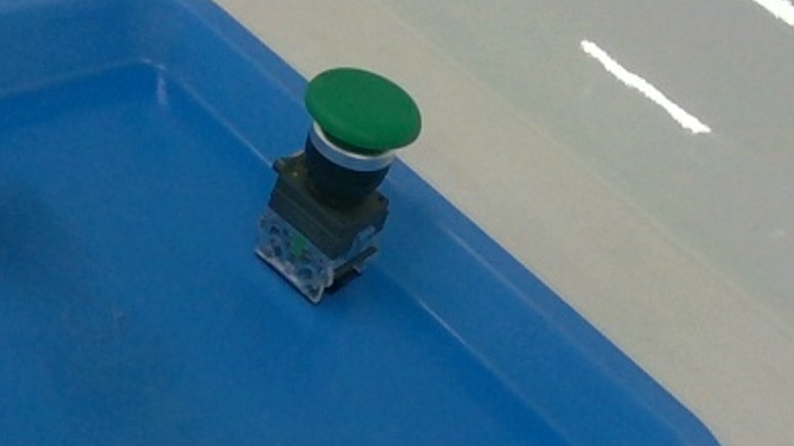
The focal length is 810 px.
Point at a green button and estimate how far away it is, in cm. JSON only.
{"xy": [361, 110], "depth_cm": 25.4}
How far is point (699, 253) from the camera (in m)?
0.42
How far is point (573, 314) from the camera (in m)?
0.30
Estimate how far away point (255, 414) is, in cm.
26.3
